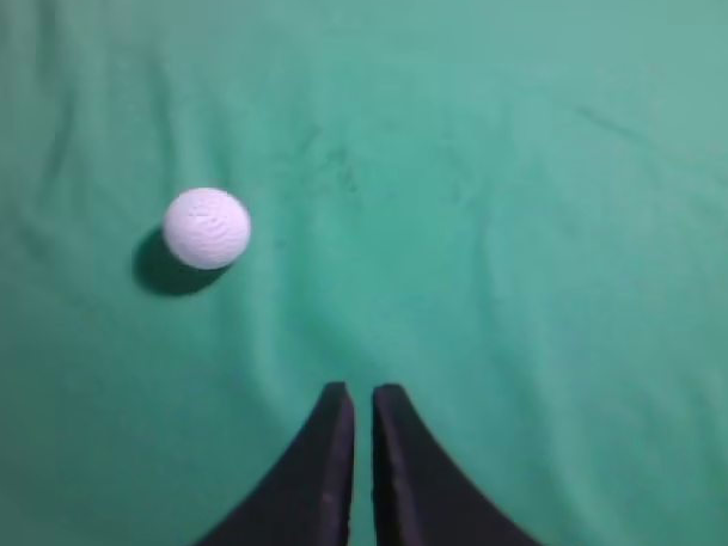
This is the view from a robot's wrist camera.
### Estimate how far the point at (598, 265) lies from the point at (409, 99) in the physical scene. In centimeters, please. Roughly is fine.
14 centimeters

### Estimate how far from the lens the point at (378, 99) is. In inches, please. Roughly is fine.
The point at (378, 99) sits about 13 inches away.

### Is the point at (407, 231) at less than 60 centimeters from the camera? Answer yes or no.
yes

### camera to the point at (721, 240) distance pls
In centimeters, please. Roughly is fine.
Somewhere near 33 centimeters.

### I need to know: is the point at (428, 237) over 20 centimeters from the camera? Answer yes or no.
yes

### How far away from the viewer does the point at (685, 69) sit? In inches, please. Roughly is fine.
Roughly 14 inches.

